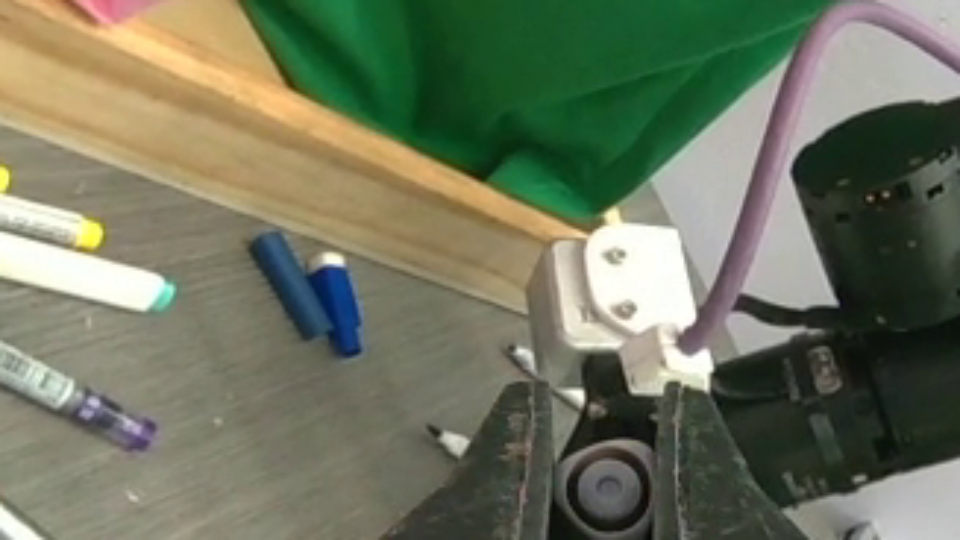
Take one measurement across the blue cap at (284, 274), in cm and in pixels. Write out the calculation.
Physical size: about 4.0 cm
Opposite edges: (262, 236), (319, 332)
Apparent size = sqrt((319 - 262)^2 + (332 - 236)^2) = 112 px
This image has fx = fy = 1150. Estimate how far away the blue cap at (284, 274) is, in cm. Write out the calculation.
Depth = focal length * physical size / apparent size = 1150 * 4.0 / 112 = 41.1 cm
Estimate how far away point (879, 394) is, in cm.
37.3
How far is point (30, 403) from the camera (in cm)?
31.7
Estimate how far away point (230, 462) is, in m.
0.367
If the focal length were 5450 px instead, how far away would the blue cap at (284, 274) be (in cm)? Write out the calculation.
Depth = focal length * physical size / apparent size = 5450 * 4.0 / 112 = 194.6 cm
